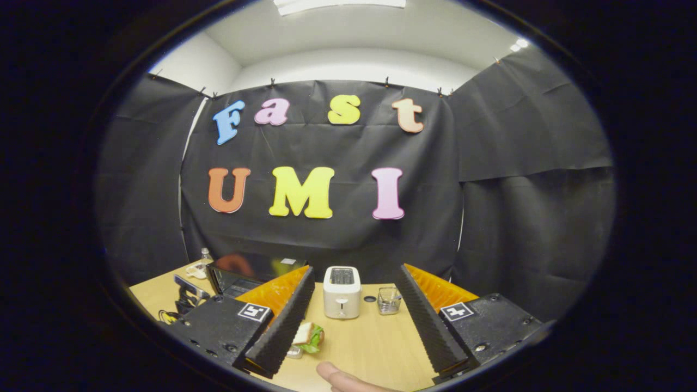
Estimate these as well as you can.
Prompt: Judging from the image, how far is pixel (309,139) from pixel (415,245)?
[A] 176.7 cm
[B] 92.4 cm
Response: B

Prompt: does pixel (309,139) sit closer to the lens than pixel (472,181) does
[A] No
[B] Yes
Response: A

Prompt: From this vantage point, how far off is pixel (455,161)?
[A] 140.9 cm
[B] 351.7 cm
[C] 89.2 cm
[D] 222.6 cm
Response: C

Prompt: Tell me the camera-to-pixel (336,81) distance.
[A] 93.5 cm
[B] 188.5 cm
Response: A

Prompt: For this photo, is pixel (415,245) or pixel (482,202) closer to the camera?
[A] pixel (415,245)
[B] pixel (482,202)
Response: B

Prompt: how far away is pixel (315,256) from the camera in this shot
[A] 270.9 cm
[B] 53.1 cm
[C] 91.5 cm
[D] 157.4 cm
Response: C

